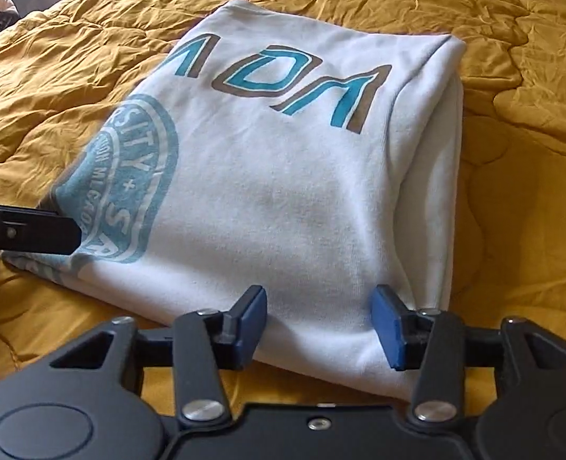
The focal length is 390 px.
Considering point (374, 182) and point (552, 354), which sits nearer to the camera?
point (552, 354)

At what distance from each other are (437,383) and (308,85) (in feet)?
0.798

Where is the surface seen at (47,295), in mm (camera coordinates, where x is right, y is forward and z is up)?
(-129, 184, -37)

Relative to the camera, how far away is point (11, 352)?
0.521 ft

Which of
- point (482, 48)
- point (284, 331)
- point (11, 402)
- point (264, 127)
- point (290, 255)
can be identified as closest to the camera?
point (11, 402)

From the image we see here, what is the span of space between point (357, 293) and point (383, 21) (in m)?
0.370

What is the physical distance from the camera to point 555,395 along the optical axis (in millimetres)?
51

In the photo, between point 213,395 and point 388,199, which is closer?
point 213,395

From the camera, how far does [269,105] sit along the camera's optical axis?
0.258m

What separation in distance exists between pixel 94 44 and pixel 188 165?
0.357 m

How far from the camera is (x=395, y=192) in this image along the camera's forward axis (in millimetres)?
181

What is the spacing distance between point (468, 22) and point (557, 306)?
37.4cm

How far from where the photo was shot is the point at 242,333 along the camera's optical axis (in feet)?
0.323

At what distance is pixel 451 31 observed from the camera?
14.84 inches

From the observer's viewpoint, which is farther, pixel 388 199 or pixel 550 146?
pixel 550 146

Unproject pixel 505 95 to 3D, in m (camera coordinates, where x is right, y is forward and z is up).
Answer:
(0.199, 0.299, 0.120)

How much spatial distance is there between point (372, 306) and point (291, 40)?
287 mm

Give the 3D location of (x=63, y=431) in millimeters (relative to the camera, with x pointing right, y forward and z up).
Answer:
(-35, 49, -32)

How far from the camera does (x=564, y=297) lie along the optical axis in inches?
6.53

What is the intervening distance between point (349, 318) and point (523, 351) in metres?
0.077

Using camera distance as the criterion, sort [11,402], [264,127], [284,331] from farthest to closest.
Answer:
[264,127] → [284,331] → [11,402]

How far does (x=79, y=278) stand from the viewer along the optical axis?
180 millimetres

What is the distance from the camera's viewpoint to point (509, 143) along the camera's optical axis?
0.255 m
